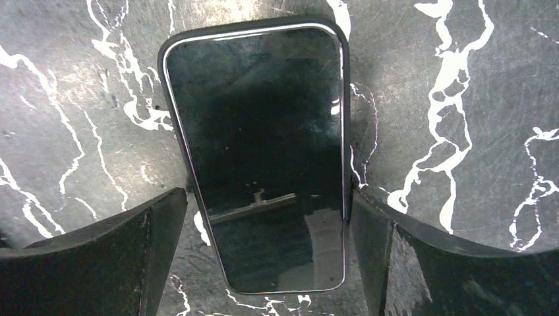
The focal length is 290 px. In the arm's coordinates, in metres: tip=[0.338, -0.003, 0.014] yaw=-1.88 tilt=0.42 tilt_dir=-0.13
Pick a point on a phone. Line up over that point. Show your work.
Phone: pixel (264, 164)
Spot straight below the gripper: (264, 194)
Gap right in the image ≈ 0.001 m
Gap up in the image ≈ 0.021 m
Image right, in the arm's axes = (cos(yaw), sin(yaw)) = (cos(-1.88), sin(-1.88)) = (-0.304, -0.953)
Image up, in the arm's axes = (-sin(yaw), cos(yaw)) = (0.953, -0.304)
Move = gap right · image right + gap up · image up = 0.001 · (-0.304, -0.953) + 0.021 · (0.953, -0.304) = (0.020, -0.007) m
New position = tip + move = (0.338, -0.003) + (0.020, -0.007) = (0.358, -0.010) m
Distance to move = √(0.020² + (-0.007)²) = 0.021 m
Lined up before moving (within 0.02 m)? 0.021 ≥ 0.02, so no
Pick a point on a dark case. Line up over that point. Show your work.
Dark case: pixel (250, 26)
Spot straight below the gripper: (264, 194)
Gap right in the image ≈ -0.002 m
Gap up in the image ≈ 0.079 m
Image right, in the arm's axes = (cos(yaw), sin(yaw)) = (cos(-1.88), sin(-1.88)) = (-0.304, -0.953)
Image up, in the arm's axes = (-sin(yaw), cos(yaw)) = (0.953, -0.304)
Move = gap right · image right + gap up · image up = -0.002 · (-0.304, -0.953) + 0.079 · (0.953, -0.304) = (0.076, -0.022) m
New position = tip + move = (0.338, -0.003) + (0.076, -0.022) = (0.414, -0.025) m
Distance to move = √(0.076² + (-0.022)²) = 0.079 m
Lined up before moving (within 0.02 m)? 0.079 ≥ 0.02, so no
